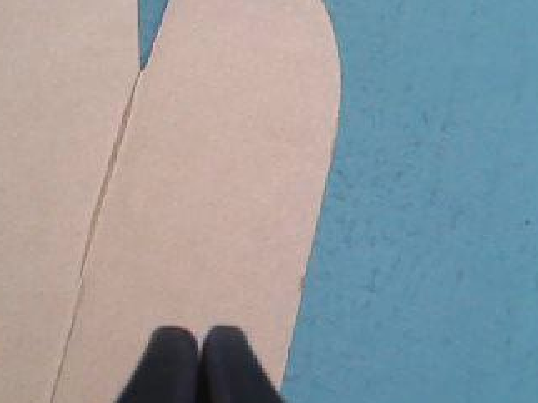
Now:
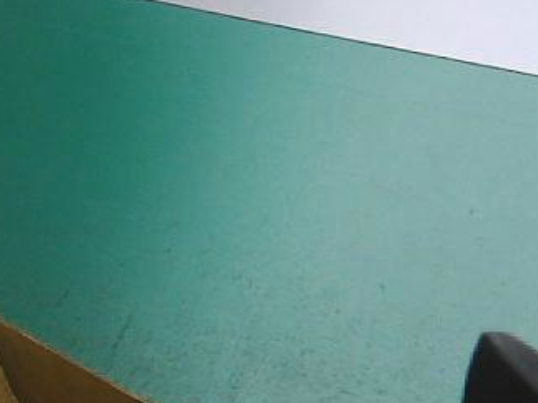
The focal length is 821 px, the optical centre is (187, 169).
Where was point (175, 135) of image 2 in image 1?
out of view
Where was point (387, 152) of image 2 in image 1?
out of view
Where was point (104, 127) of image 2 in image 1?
out of view
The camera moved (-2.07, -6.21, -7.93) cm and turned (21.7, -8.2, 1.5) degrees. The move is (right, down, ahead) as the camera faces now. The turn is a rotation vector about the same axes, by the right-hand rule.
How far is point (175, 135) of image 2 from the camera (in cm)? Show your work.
Same point in image 1: out of view, so can't triangulate
Depth: about 61.5 cm
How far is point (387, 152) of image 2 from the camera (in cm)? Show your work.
Same point in image 1: out of view, so can't triangulate
Depth: about 59.4 cm
